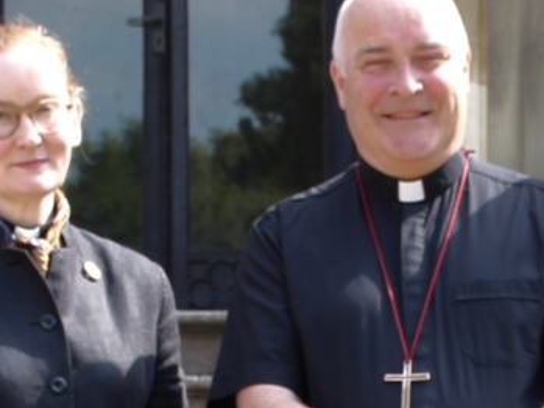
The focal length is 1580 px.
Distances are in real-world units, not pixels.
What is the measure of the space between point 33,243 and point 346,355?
526 mm

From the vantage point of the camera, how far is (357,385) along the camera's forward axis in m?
2.39

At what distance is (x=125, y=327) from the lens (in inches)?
101

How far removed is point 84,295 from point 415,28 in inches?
26.5

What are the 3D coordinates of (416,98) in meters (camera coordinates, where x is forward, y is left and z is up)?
(2.44, -0.22, 0.16)

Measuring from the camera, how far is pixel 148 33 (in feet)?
22.2

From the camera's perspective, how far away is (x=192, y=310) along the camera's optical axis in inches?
238

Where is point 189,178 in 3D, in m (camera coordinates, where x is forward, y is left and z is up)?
(6.75, 0.34, 0.11)

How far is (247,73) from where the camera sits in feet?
22.4

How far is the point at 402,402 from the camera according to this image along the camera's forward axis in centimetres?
236

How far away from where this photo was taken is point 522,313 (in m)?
2.38

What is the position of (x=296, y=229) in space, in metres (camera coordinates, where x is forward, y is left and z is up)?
(2.54, -0.04, -0.04)

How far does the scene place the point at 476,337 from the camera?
7.79 feet

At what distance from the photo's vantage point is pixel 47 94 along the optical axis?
2.49m

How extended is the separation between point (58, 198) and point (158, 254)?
4.07 metres
